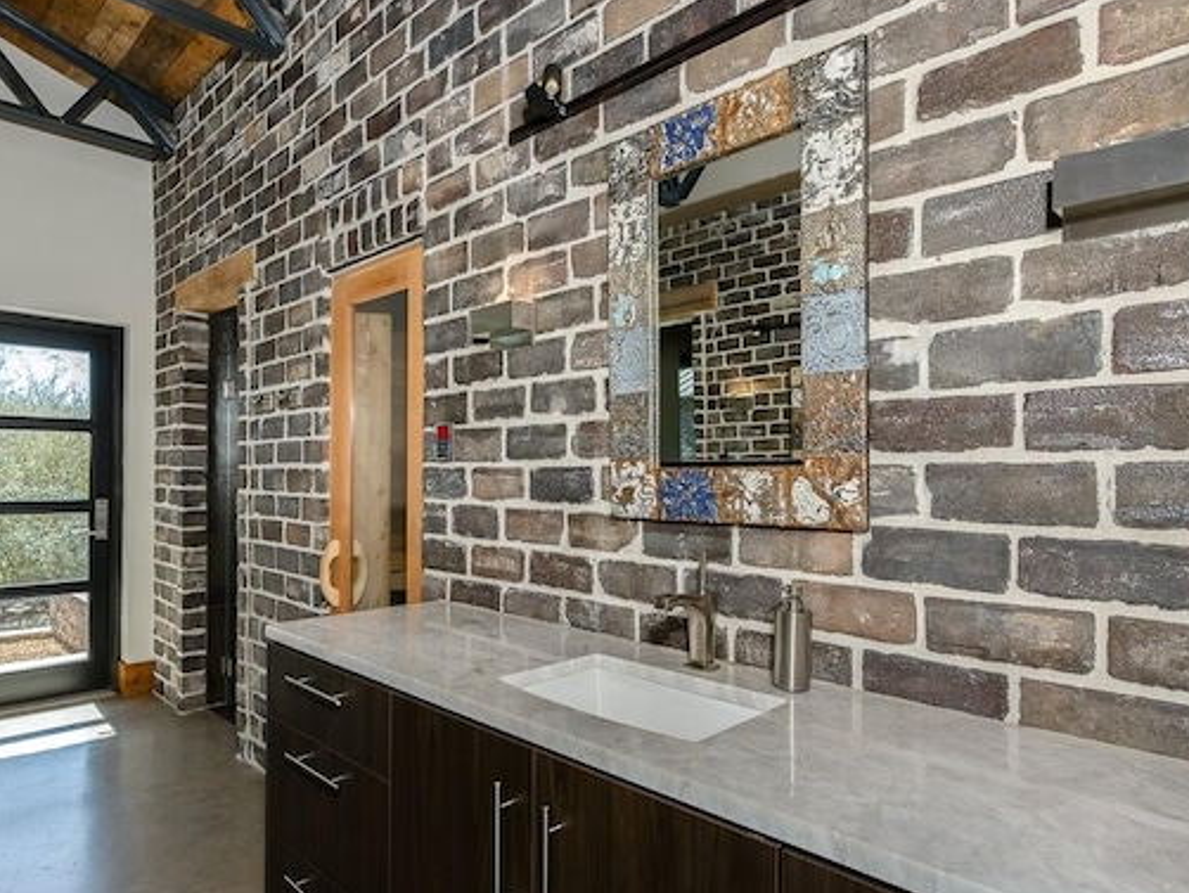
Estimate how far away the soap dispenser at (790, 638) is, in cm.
142.3
